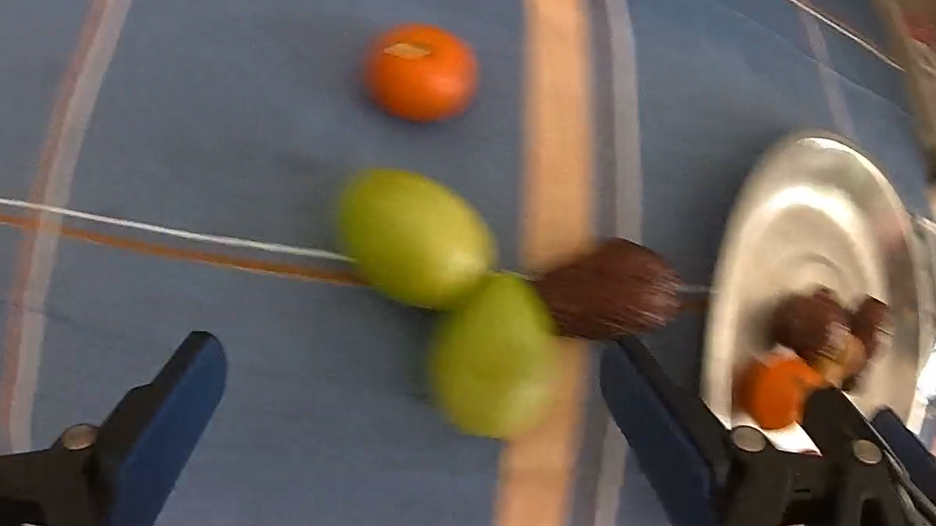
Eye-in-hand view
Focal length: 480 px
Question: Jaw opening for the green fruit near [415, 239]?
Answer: 2.0 inches.

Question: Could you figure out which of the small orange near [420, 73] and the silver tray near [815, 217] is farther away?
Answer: The silver tray.

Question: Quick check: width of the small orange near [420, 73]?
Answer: 1.7 inches.

